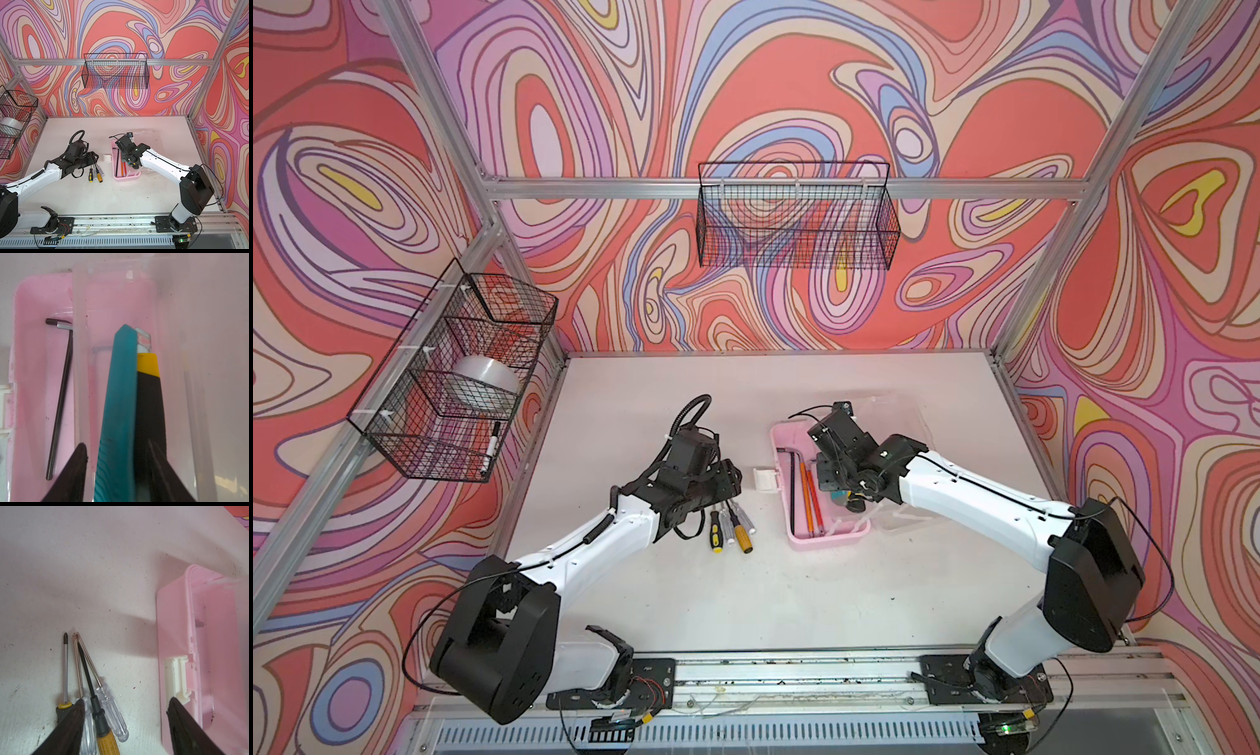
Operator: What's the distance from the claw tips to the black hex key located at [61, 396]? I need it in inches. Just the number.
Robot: 5.6
